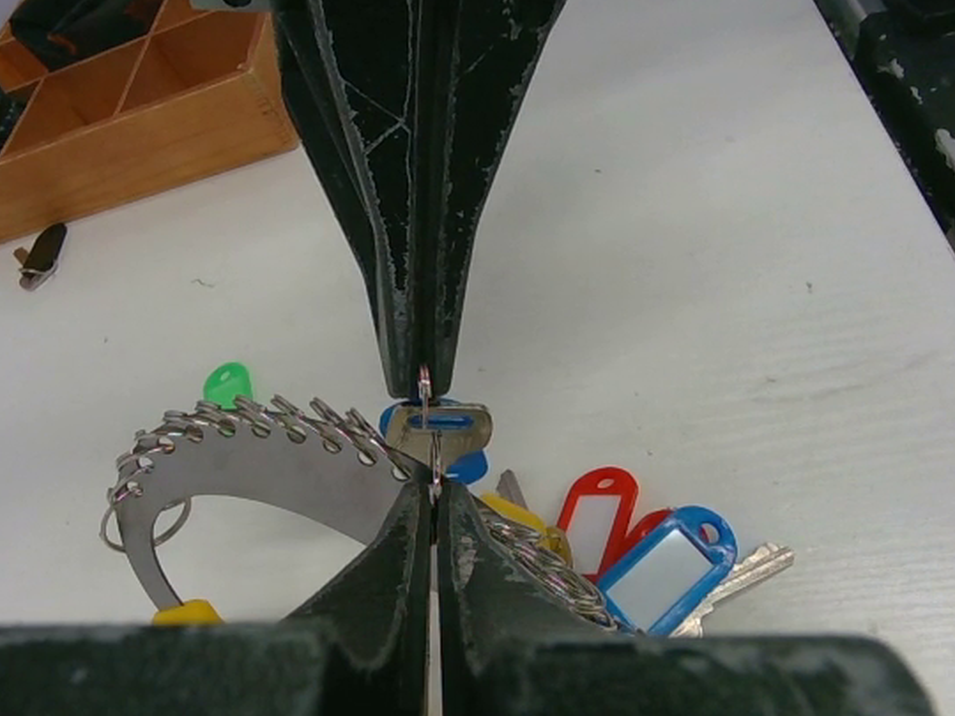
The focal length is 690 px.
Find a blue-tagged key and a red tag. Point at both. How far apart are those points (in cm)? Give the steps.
Blue-tagged key: at (687, 557), depth ≈ 18.5 cm
Red tag: at (596, 522), depth ≈ 21.3 cm
Difference in the image plane ≈ 1.9 cm
Depth difference = 21.3 − 18.5 = 2.8 cm
Total distance = √(difference in the image plane² + depth difference²) = √(1.9² + 2.8²) = 3.4 cm
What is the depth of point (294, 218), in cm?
35.1
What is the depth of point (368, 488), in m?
0.149
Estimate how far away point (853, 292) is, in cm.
22.5
